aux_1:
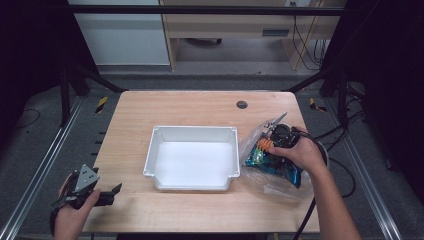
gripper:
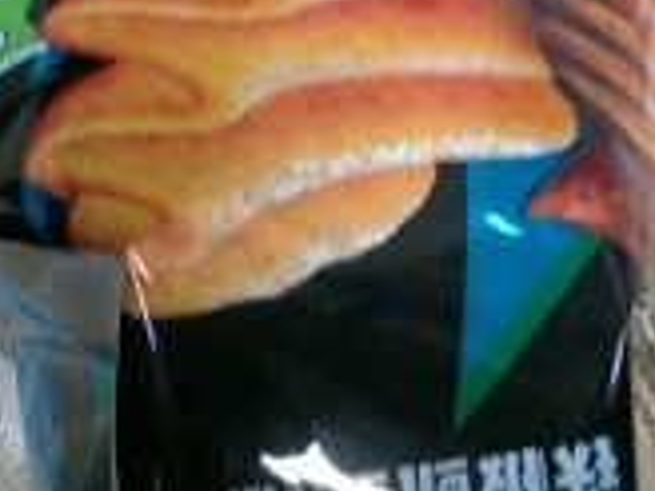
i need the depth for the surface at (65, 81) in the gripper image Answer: 83 millimetres
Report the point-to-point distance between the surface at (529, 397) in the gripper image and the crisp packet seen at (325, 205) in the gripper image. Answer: 24 millimetres
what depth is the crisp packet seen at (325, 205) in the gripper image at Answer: 78 millimetres
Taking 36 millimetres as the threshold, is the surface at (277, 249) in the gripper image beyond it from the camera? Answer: yep
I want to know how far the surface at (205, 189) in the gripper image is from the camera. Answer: 77 millimetres
